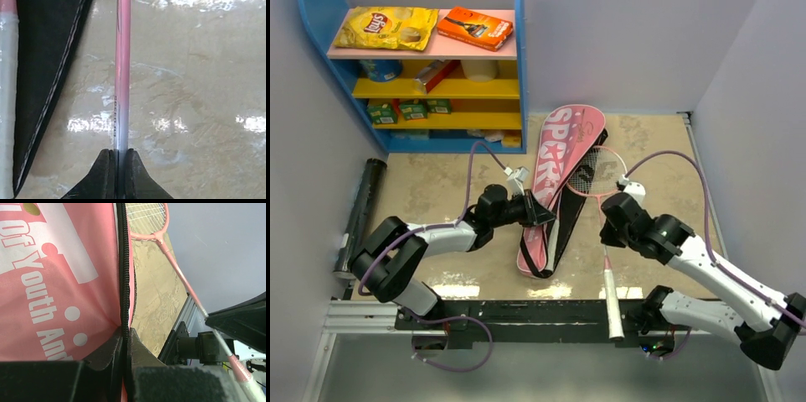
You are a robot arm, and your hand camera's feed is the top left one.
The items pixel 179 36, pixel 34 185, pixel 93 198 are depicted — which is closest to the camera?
pixel 93 198

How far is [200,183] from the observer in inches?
11.83

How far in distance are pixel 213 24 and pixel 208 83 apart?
51mm

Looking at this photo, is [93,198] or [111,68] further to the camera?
[111,68]

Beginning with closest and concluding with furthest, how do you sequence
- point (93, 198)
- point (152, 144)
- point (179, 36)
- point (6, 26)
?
point (93, 198), point (6, 26), point (179, 36), point (152, 144)

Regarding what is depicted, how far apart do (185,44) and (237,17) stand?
0.159 ft

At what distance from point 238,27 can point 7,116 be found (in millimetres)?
214

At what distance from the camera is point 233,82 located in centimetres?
28.0

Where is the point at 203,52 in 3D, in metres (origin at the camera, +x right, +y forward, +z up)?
(0.063, 0.281, 0.041)

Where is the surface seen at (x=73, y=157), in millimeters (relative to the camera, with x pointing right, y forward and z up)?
(-63, 323, -61)

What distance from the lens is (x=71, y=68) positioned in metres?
0.307

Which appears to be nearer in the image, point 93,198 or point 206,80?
point 93,198

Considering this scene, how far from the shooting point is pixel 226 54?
0.277 m

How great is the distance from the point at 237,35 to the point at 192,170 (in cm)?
13.1

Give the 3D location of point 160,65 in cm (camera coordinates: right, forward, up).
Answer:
(2.5, 29.0, 3.1)

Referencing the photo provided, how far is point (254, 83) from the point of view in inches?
10.88

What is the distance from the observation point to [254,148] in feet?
0.935

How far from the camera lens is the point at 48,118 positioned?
301mm

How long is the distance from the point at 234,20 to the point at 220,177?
14.4 centimetres

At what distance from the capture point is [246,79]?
0.277 meters

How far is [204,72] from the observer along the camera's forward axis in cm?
28.3

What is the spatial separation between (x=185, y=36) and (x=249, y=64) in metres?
0.061

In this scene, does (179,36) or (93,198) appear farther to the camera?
(179,36)
